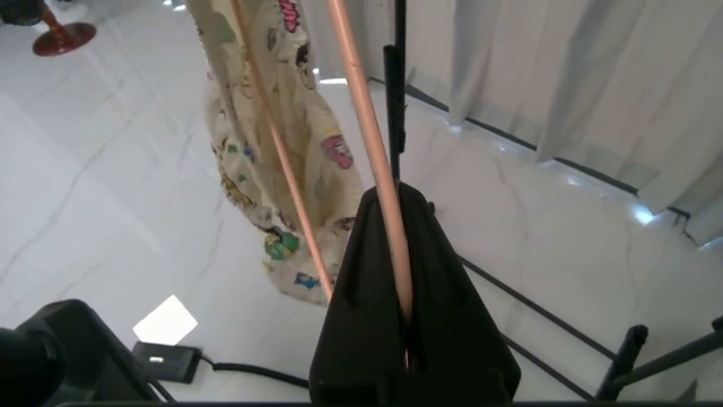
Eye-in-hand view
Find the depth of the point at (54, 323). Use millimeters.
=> About 391 mm
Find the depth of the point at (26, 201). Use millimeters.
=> About 1579 mm
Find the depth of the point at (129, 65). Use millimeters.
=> About 2174 mm
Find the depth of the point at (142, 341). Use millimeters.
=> About 1145 mm
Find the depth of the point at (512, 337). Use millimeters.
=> About 1079 mm
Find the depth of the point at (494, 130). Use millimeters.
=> About 1555 mm
